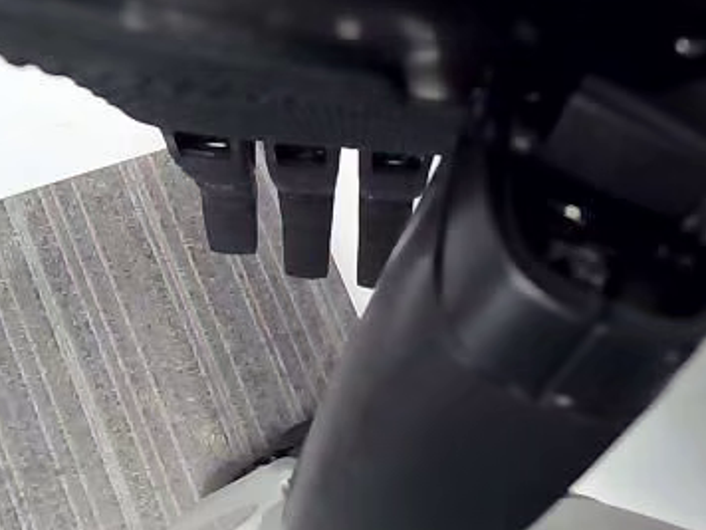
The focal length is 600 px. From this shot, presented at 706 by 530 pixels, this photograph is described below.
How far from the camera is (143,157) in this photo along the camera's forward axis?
677 mm

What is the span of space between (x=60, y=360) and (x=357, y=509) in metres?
0.631

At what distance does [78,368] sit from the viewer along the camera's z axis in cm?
62.7

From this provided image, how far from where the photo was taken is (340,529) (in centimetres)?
7.7

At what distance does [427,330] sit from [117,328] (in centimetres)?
63.8

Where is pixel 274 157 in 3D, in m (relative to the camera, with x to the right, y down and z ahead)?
(-0.014, -0.019, 0.111)

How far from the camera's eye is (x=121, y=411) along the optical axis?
0.622 meters

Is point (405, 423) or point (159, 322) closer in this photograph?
point (405, 423)

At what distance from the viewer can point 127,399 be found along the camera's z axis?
0.625 metres

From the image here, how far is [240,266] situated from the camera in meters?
0.659

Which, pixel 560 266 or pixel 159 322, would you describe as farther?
pixel 159 322

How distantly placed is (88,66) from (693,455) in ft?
0.563

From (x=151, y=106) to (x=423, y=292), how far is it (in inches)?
1.47

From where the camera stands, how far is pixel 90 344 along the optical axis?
0.633m

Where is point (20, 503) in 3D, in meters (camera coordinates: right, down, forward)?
(-0.316, 0.228, 0.599)

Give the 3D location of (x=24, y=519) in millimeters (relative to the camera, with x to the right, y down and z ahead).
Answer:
(-312, 242, 596)

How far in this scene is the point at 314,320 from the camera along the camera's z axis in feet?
2.151

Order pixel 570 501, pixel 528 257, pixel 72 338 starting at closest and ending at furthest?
pixel 528 257 < pixel 570 501 < pixel 72 338

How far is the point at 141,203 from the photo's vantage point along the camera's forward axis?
2.193 ft

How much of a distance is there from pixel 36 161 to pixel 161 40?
2.193 ft

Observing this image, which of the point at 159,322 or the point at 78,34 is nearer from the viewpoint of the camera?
the point at 78,34

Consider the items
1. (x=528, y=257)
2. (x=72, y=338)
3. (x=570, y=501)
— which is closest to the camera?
(x=528, y=257)
